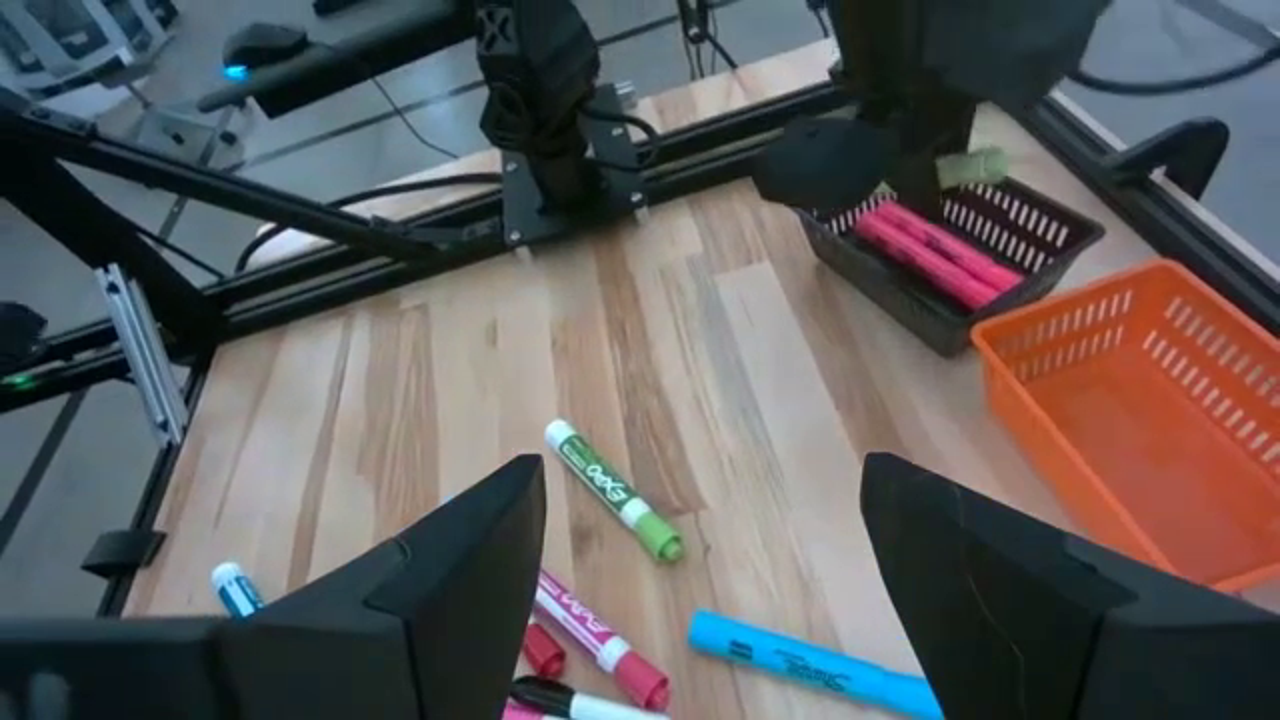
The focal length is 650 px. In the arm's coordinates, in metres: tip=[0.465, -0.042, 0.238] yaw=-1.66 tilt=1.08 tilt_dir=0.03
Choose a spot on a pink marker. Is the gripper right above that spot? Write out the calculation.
Pink marker: at (643, 681)
Where the gripper would land: below the image
Error right in the image ≈ -0.063 m
Error up in the image ≈ 0.031 m
Image right, in the arm's axes = (cos(yaw), sin(yaw)) = (cos(-1.66), sin(-1.66)) = (-0.089, -0.996)
Image up, in the arm's axes = (-sin(yaw), cos(yaw)) = (0.996, -0.089)
Move = error right × image right + error up × image up = -0.063 × (-0.089, -0.996) + 0.031 × (0.996, -0.089) = (0.036, 0.060) m
New position = tip + move = (0.465, -0.042) + (0.036, 0.060) = (0.501, 0.018) m
Distance to move = √(0.036² + 0.060²) = 0.070 m
Lined up (within 0.02 m)? 0.070 ≥ 0.02, so no
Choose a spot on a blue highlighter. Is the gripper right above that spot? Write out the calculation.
Blue highlighter: at (749, 647)
Where the gripper would land: below the image
Error right in the image ≈ -0.010 m
Error up in the image ≈ 0.042 m
Image right, in the arm's axes = (cos(yaw), sin(yaw)) = (cos(-1.66), sin(-1.66)) = (-0.089, -0.996)
Image up, in the arm's axes = (-sin(yaw), cos(yaw)) = (0.996, -0.089)
Move = error right × image right + error up × image up = -0.010 × (-0.089, -0.996) + 0.042 × (0.996, -0.089) = (0.043, 0.006) m
New position = tip + move = (0.465, -0.042) + (0.043, 0.006) = (0.508, -0.036) m
Distance to move = √(0.043² + 0.006²) = 0.043 m
Lined up (within 0.02 m)? 0.043 ≥ 0.02, so no
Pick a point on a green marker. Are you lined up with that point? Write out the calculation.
Green marker: at (661, 539)
Where the gripper would land: below the image
Error right in the image ≈ -0.052 m
Error up in the image ≈ 0.102 m
Image right, in the arm's axes = (cos(yaw), sin(yaw)) = (cos(-1.66), sin(-1.66)) = (-0.089, -0.996)
Image up, in the arm's axes = (-sin(yaw), cos(yaw)) = (0.996, -0.089)
Move = error right × image right + error up × image up = -0.052 × (-0.089, -0.996) + 0.102 × (0.996, -0.089) = (0.106, 0.043) m
New position = tip + move = (0.465, -0.042) + (0.106, 0.043) = (0.571, 0.001) m
Distance to move = √(0.106² + 0.043²) = 0.114 m
Lined up (within 0.02 m)? 0.114 ≥ 0.02, so no
